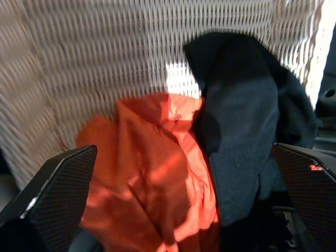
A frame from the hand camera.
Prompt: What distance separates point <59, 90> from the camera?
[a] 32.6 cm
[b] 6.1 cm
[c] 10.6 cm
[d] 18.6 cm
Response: [d] 18.6 cm

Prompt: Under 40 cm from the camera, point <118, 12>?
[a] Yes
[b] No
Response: [a] Yes

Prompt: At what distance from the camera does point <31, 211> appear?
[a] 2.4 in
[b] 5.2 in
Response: [a] 2.4 in

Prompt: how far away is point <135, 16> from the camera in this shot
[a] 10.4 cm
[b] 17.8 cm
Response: [b] 17.8 cm

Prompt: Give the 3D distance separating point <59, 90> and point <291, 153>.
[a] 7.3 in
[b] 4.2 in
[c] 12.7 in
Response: [a] 7.3 in

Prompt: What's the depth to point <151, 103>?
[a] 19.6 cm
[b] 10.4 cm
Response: [a] 19.6 cm

